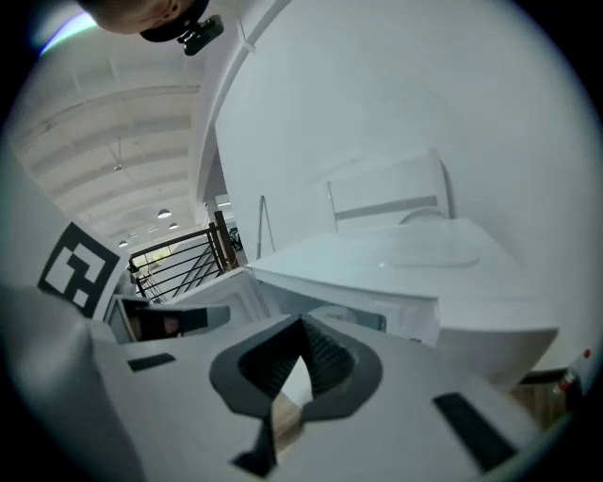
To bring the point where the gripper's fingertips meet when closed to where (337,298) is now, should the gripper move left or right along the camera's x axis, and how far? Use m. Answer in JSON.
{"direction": "right", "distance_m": 0.049}

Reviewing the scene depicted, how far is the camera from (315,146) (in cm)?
49.9

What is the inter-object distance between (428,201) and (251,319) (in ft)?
1.716

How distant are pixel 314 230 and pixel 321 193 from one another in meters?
0.170

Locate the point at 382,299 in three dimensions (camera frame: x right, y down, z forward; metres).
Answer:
(0.078, 0.053, 0.122)

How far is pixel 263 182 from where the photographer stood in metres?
0.828

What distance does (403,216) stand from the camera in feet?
1.105

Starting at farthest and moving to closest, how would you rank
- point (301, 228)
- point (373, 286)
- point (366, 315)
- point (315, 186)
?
point (301, 228) → point (315, 186) → point (366, 315) → point (373, 286)

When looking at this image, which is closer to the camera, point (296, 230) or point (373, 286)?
point (373, 286)

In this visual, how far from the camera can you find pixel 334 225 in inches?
19.88

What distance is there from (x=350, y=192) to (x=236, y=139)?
3.563ft

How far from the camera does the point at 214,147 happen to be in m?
1.642

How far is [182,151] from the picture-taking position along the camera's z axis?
265.7 centimetres

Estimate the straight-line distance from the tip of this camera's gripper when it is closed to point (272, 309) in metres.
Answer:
0.267

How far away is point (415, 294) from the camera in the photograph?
3.95 inches

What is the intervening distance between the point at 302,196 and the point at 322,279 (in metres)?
0.530

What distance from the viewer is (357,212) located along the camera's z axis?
43.2cm

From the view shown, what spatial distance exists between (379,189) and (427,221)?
0.156 meters

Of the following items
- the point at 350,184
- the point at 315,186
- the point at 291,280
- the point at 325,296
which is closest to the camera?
the point at 325,296

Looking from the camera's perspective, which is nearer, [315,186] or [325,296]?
[325,296]

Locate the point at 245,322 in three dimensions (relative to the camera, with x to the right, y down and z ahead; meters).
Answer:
(-0.132, 0.182, 0.297)

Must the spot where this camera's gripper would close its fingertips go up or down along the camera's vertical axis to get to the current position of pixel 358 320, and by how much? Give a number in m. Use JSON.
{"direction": "down", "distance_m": 0.138}

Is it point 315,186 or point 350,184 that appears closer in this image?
point 350,184

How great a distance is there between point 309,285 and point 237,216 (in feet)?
4.386

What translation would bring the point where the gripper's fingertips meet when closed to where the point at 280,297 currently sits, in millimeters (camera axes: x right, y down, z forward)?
(-49, 84, 246)

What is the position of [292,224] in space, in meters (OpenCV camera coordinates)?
(-0.051, -0.108, 0.751)

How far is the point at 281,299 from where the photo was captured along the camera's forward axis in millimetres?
355
